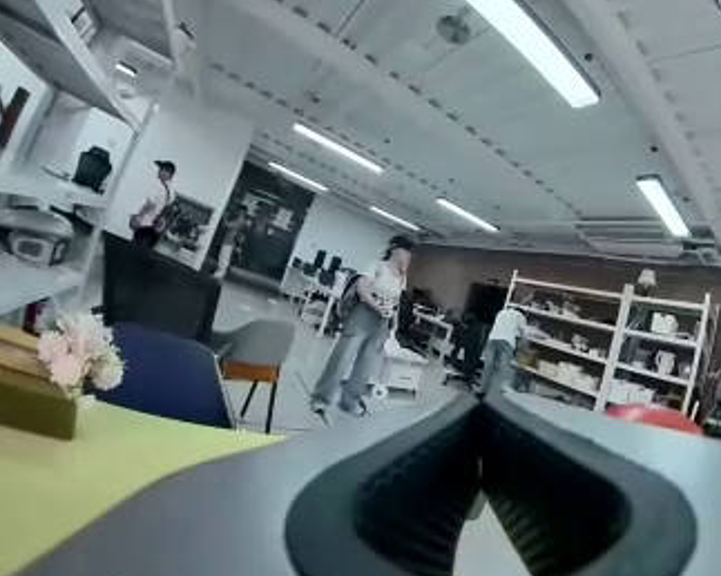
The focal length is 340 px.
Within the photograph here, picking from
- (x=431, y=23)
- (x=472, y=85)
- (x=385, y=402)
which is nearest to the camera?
(x=431, y=23)

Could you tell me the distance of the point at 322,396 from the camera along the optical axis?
2776 millimetres

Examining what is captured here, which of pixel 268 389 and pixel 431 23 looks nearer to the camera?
pixel 431 23

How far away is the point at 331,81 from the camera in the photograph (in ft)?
10.986

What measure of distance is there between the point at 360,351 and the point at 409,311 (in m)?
2.444

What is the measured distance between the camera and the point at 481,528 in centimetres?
127.0

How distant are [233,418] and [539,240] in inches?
188.47

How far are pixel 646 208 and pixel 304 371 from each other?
4310 mm

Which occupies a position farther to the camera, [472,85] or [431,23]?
[472,85]

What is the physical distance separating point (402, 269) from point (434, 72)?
1721 mm

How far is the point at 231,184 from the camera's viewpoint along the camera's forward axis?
16.711 feet

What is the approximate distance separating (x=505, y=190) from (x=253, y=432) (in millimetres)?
3929

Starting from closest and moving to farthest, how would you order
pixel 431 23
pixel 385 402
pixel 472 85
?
1. pixel 431 23
2. pixel 472 85
3. pixel 385 402

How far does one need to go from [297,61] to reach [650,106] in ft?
10.966

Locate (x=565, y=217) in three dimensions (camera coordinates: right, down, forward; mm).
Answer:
(2759, -916, 3946)

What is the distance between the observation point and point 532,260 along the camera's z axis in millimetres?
4543

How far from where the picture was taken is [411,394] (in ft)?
12.795

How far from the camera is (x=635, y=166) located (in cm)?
235.9

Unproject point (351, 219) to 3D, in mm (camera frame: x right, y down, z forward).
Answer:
(-161, -1057, 5349)

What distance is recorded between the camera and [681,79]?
1213mm

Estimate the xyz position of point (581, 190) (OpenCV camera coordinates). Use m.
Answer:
(2.593, -1.126, 3.321)

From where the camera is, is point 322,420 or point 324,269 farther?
point 324,269

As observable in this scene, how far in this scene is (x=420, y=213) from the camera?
511.2 cm
